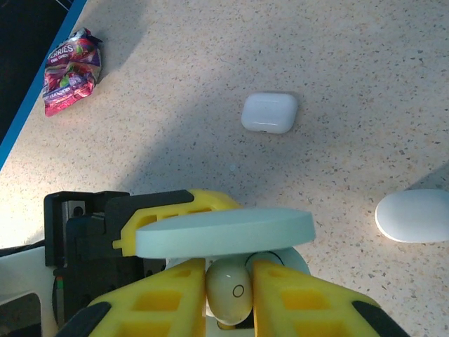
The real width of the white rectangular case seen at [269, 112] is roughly 6 centimeters.
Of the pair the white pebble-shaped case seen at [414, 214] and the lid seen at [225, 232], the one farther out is the white pebble-shaped case.
